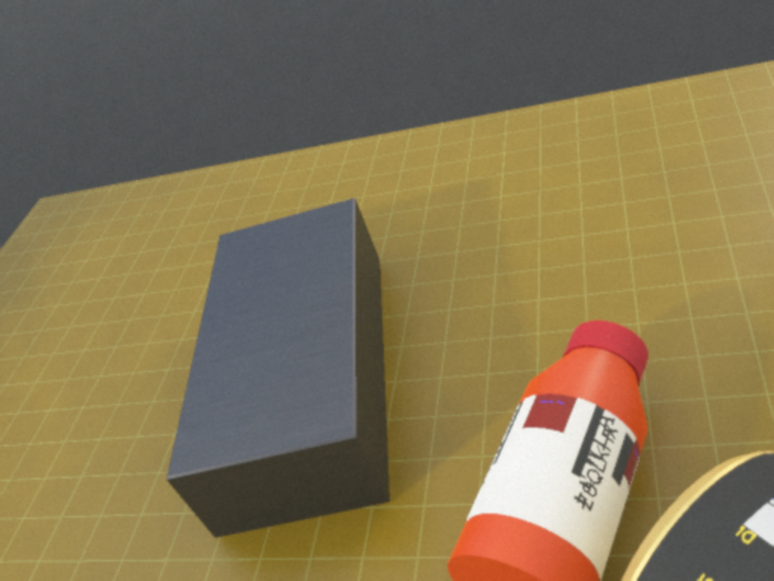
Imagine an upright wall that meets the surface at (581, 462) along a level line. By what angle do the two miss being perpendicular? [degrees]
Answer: 31
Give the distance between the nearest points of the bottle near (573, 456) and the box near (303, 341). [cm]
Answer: 4.5
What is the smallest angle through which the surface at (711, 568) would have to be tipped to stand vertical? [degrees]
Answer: 67
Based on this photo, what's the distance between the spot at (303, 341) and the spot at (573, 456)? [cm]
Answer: 12.7
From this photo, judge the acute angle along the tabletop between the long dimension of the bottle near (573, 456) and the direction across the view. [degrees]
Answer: 62
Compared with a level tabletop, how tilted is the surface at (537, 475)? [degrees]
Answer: 3
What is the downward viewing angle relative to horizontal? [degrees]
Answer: 39
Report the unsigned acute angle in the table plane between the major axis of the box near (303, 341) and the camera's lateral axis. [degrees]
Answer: 88
